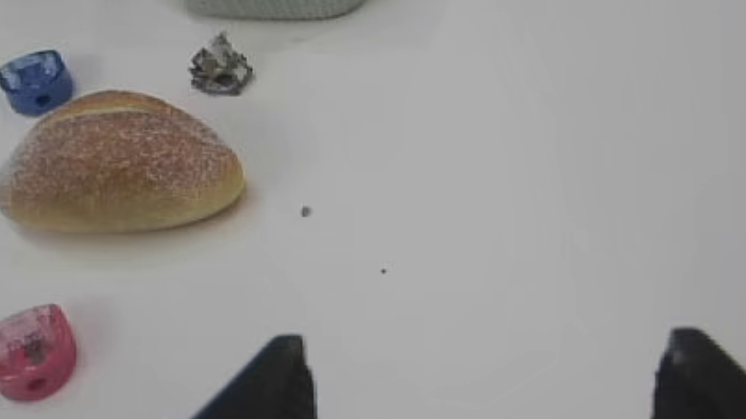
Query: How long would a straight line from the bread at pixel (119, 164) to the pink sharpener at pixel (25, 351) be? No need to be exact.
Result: approximately 90 mm
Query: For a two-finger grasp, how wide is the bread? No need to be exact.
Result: approximately 69 mm
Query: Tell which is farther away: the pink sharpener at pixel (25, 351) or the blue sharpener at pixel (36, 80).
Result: the blue sharpener
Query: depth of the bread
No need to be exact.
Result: approximately 422 mm
